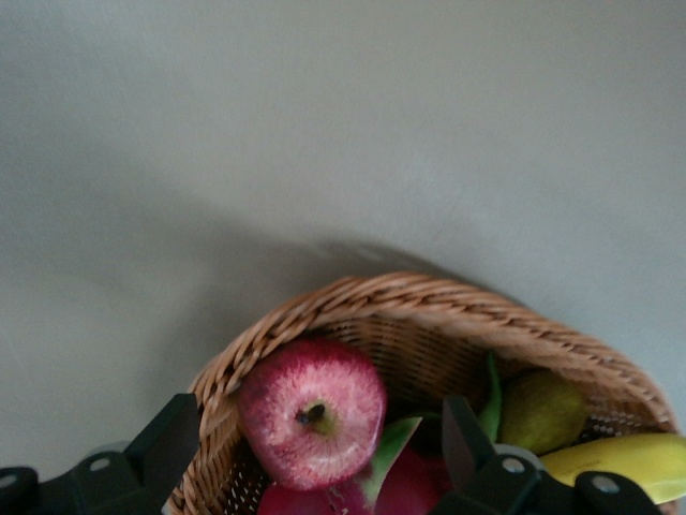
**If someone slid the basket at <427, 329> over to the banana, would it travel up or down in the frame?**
down

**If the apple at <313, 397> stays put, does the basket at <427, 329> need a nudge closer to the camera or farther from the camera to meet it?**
closer

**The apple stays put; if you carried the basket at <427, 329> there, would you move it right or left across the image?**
left

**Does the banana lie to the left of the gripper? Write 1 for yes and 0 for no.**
0

